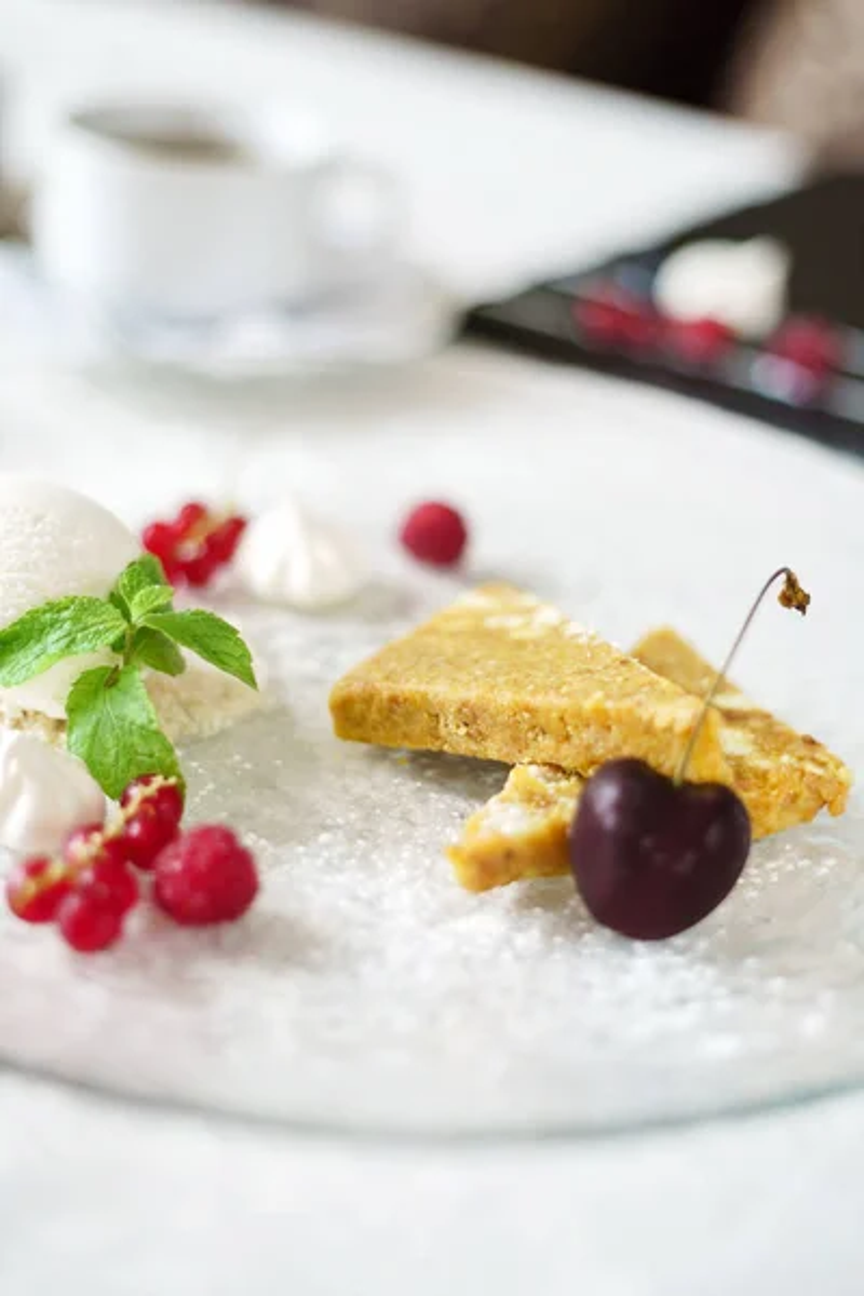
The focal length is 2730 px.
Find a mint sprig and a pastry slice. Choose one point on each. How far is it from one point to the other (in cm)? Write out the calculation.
Mint sprig: pixel (117, 729), depth ~ 43.6 cm
Pastry slice: pixel (746, 746), depth ~ 44.7 cm
Gap in the image plane ~ 10.2 cm
Depth gap = 44.7 - 43.6 = 1.1 cm
Straight-line distance = sqrt(gap in the image plane**2 + depth gap**2) = sqrt(10.2**2 + 1.1**2) = 10.3 cm
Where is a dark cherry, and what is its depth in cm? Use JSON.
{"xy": [666, 828], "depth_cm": 40.2}
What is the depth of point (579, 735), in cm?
43.9
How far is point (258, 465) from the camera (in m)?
0.602
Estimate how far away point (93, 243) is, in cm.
63.3
